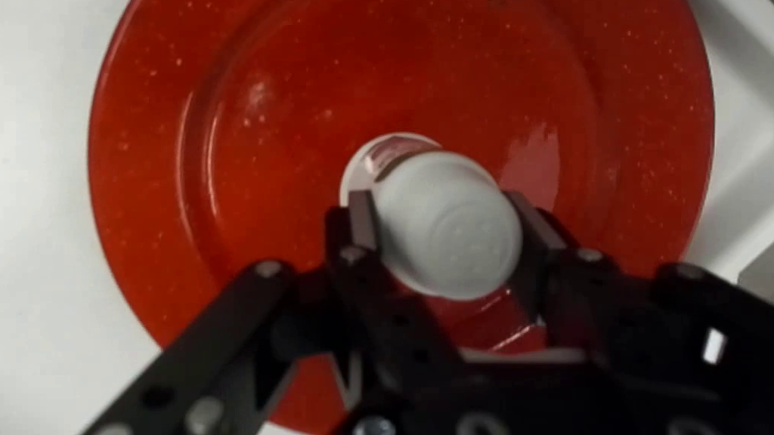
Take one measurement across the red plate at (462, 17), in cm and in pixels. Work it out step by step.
Physical span ≈ 24.2 cm
Opposite edges: (90, 134), (702, 45)
Span in pixels = √((702 − 90)² + (134 − 45)²) = 618 px
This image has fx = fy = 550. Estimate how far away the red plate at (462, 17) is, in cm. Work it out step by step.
Distance = focal length × physical span ÷ span in pixels = 550 × 24.2 ÷ 618 = 21.5 cm
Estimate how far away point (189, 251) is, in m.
0.235
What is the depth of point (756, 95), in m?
0.247
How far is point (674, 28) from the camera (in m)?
0.217
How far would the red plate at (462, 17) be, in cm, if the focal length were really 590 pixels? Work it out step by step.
Distance = focal length × physical span ÷ span in pixels = 590 × 24.2 ÷ 618 = 23.1 cm
